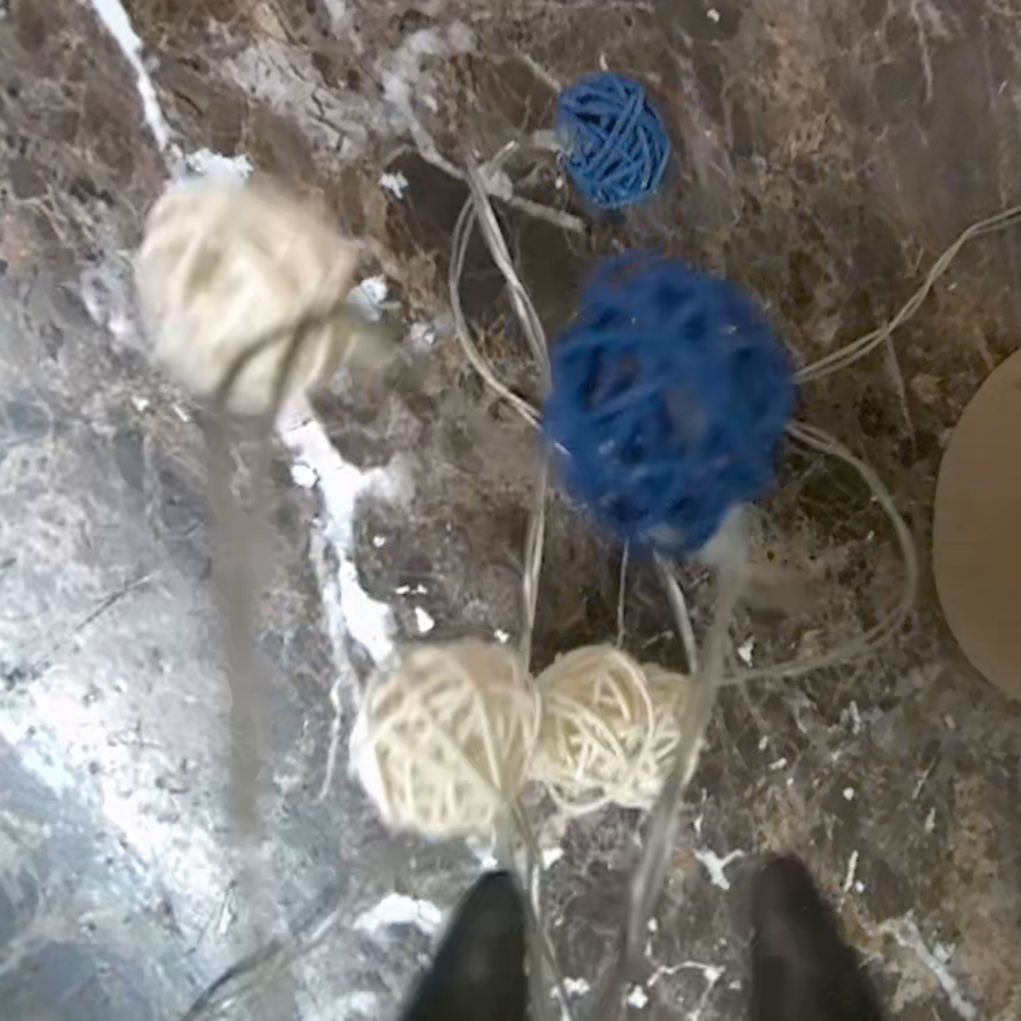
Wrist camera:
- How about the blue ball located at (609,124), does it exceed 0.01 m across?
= Yes
